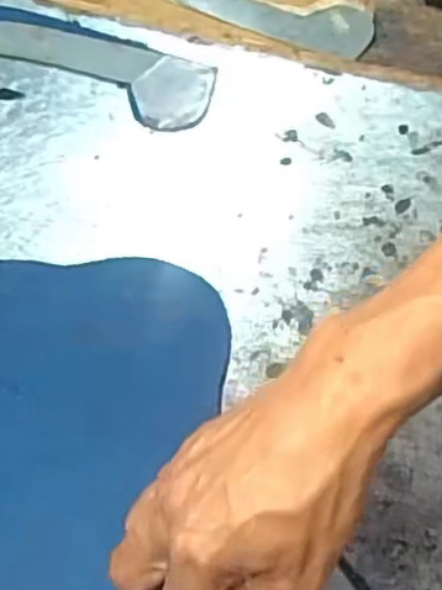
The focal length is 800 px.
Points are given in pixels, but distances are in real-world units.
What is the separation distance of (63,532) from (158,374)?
0.10m

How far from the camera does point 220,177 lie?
1.736 feet

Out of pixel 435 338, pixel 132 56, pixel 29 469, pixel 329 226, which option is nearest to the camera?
pixel 435 338

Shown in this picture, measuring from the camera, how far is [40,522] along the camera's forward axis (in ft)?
1.41

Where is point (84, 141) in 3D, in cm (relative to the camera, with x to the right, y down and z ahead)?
(-9.5, -10.7, 54.9)

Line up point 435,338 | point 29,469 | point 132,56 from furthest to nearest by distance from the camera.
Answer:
1. point 132,56
2. point 29,469
3. point 435,338

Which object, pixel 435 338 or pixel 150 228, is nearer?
pixel 435 338

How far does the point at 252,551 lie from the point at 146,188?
287mm

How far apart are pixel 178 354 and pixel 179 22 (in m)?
0.29

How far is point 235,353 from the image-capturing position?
1.535ft

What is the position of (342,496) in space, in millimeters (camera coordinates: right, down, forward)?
(45, 75, 306)

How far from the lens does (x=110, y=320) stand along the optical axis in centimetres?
47.5

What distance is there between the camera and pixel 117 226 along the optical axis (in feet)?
1.68

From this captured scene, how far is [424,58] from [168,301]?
0.952 feet

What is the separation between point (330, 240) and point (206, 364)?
113 millimetres

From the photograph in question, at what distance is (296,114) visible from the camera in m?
0.55

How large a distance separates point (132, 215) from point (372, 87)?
193 mm

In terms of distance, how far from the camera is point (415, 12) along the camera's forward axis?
634 mm

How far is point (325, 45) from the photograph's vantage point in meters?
0.60

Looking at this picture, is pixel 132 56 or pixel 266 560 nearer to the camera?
pixel 266 560

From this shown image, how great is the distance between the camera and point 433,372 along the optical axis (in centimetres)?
30.3

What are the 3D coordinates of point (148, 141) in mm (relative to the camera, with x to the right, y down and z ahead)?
(-50, -107, 549)

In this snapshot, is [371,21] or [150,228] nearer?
[150,228]
